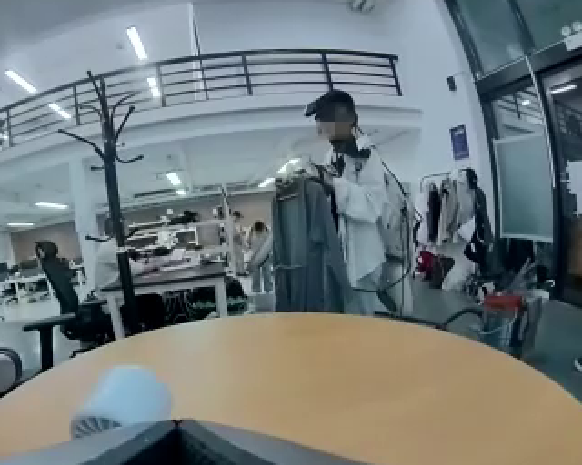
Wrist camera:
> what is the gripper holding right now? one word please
nothing
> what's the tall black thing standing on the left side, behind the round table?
it's a coat stand with curved hooks.
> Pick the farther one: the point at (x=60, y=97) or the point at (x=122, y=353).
The point at (x=60, y=97)
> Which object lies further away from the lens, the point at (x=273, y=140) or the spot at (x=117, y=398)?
The point at (x=273, y=140)
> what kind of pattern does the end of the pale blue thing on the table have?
it has a ring of thin ridges or slats, like a grille.
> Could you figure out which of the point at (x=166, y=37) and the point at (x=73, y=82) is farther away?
The point at (x=166, y=37)
